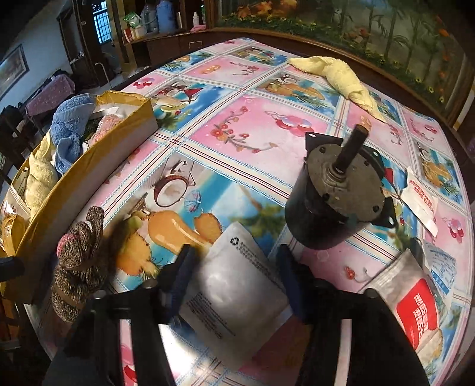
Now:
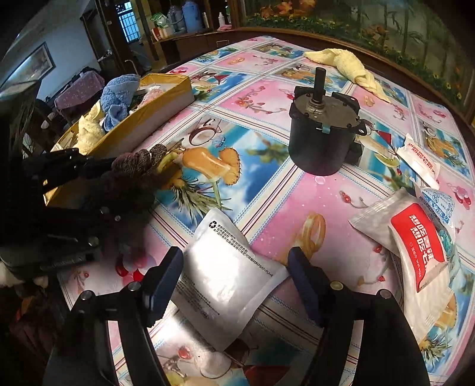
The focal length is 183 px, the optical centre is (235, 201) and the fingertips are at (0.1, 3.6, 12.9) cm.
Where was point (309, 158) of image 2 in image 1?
[318, 239]
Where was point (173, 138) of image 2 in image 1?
[133, 191]
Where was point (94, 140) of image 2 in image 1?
[43, 190]
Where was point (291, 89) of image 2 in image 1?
[279, 110]
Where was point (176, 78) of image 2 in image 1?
[136, 99]
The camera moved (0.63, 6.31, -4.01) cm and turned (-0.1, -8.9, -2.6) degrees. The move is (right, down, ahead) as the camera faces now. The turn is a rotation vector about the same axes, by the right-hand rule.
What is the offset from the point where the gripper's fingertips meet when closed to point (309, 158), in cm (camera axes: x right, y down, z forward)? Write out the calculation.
In image 1: (318, 239)
Lens distortion: too large to triangulate
Estimated depth ≈ 14.1 cm
Right of the camera ≈ 6.2 cm
Down from the camera ≈ -3.6 cm
From the fingertips = (right, down, depth) − fingertips = (6.2, -3.6, 14.1) − (0.1, 3.6, 12.9) = (6.1, -7.2, 1.2) cm
If I closed now, would that point be between the fingertips? no
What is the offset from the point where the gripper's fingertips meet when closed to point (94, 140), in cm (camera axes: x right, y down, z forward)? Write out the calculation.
In image 1: (43, 190)
Lens distortion: too large to triangulate
Estimated depth ≈ 18.2 cm
Right of the camera ≈ -19.0 cm
Down from the camera ≈ -8.2 cm
From the fingertips = (right, down, depth) − fingertips = (-19.0, -8.2, 18.2) − (0.1, 3.6, 12.9) = (-19.1, -11.8, 5.3) cm
If I closed now, would that point be between the fingertips? no
